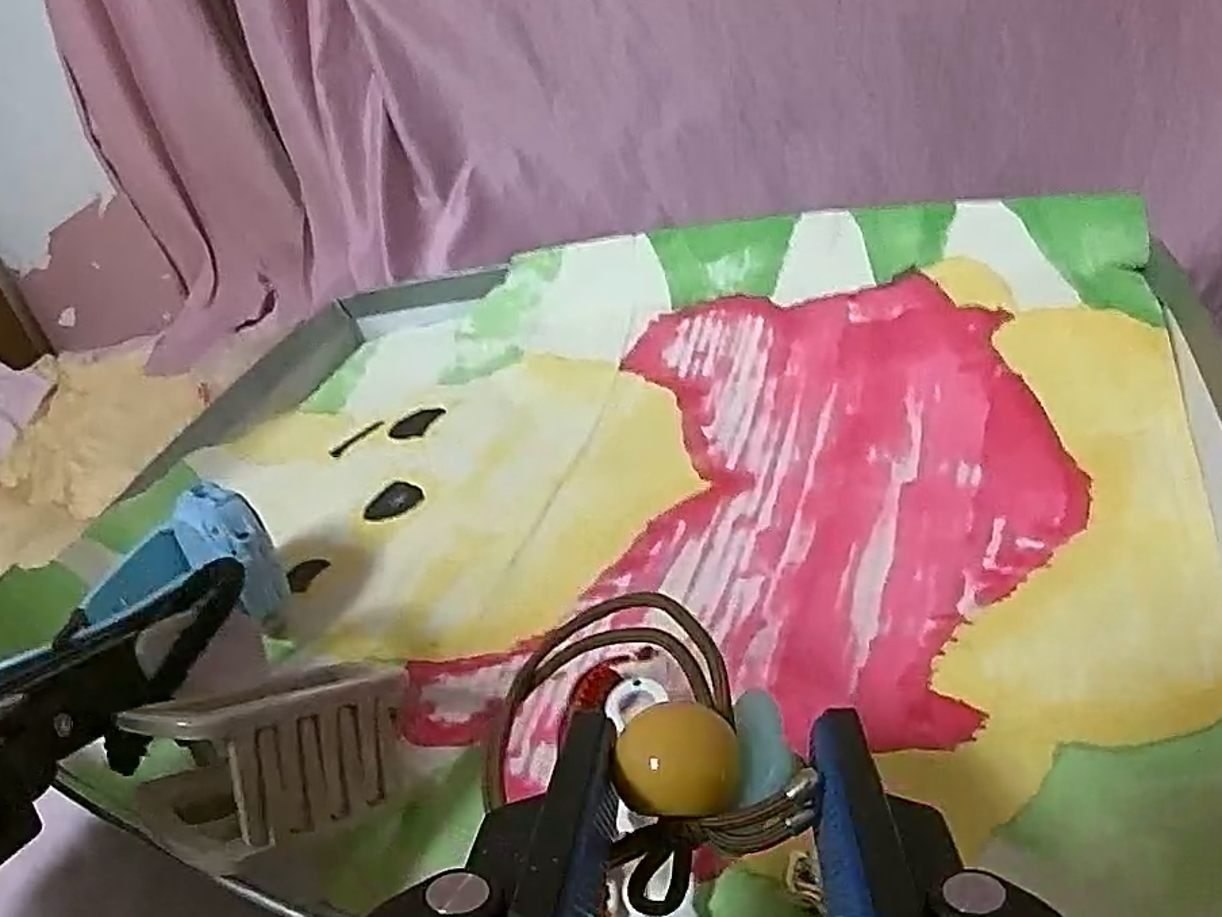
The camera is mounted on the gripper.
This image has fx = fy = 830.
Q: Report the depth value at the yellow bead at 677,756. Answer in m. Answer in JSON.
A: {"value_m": 0.104}
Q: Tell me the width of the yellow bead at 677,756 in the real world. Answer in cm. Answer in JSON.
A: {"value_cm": 1.6}
